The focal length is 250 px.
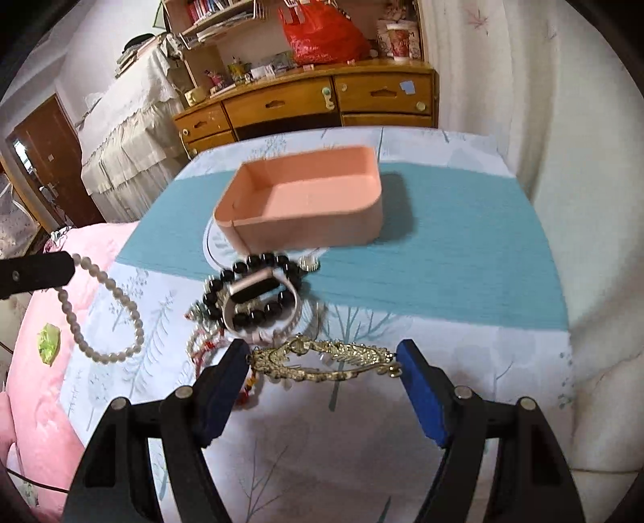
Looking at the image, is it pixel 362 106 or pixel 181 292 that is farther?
pixel 362 106

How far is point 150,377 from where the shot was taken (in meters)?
0.196

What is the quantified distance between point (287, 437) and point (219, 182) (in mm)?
396

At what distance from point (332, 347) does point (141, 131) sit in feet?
4.773

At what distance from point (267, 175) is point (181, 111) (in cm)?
111.0

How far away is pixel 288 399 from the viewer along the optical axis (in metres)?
0.167

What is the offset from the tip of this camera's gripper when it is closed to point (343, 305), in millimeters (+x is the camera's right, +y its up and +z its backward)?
(16, 13, -74)

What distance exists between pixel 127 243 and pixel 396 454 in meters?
0.516

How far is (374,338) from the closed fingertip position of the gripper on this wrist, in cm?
6.6

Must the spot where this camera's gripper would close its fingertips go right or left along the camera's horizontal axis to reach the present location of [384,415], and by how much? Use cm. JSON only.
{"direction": "right", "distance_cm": 4.2}

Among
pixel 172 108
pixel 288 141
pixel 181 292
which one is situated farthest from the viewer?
pixel 172 108

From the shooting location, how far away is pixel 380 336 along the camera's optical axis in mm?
182

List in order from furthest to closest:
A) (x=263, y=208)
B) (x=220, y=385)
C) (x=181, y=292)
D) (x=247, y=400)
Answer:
(x=263, y=208)
(x=181, y=292)
(x=247, y=400)
(x=220, y=385)

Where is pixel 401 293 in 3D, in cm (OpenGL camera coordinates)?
(6.6, -1.3, -19.9)

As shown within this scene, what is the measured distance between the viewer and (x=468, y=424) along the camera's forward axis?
5.0cm

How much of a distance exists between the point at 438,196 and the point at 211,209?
0.313 m

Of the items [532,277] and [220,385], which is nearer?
[220,385]

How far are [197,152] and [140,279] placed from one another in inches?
41.93

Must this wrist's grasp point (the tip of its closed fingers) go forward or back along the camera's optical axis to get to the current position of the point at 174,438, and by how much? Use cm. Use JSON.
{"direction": "back", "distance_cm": 8.3}

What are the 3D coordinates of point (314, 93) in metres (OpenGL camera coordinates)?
(-0.032, 0.658, -0.702)

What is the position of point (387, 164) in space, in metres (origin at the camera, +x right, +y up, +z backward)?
(0.089, 0.156, -0.310)

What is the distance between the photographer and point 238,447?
149 mm

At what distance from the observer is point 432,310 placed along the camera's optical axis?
18.4cm

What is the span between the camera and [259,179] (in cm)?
31.8

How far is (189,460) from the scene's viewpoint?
0.041m

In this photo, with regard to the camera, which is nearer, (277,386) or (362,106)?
(277,386)

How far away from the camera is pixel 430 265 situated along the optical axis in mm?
208
